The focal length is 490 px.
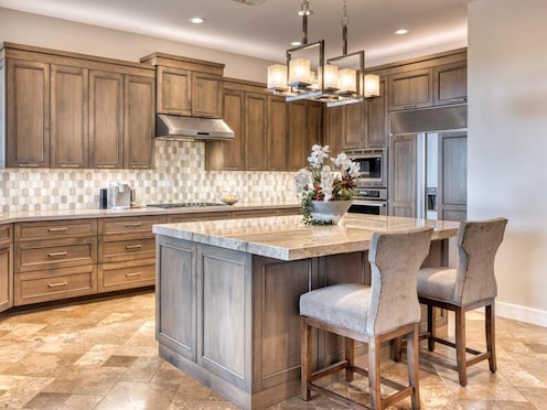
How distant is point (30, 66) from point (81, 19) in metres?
0.89

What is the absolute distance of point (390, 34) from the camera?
5957mm

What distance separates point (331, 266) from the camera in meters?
2.98

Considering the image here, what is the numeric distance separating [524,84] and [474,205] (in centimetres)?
115

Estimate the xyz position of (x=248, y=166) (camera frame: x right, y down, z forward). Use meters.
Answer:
(-0.34, -0.52, 6.60)

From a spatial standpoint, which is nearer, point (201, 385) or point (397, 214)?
point (201, 385)

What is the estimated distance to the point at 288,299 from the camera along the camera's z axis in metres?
2.73

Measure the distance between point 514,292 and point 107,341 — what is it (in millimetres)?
3565

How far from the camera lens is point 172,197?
241 inches

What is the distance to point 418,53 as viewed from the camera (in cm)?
678

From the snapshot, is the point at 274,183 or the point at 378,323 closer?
the point at 378,323

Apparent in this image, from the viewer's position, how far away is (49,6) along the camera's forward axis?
4736 mm

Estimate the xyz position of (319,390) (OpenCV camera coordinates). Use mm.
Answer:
(249, 1020, 2670)

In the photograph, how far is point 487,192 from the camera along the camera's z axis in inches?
183

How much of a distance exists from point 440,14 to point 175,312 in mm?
4137

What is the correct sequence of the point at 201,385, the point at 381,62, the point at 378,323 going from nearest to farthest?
the point at 378,323
the point at 201,385
the point at 381,62

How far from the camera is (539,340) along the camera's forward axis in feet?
12.8

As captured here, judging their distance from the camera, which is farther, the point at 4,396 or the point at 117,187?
the point at 117,187

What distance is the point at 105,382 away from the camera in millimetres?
2926

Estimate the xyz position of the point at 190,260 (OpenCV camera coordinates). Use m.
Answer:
(-0.52, 0.35, 2.99)

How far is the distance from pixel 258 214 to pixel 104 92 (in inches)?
91.8

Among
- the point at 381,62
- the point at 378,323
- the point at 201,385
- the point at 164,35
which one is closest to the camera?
the point at 378,323

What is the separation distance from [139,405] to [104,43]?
167 inches
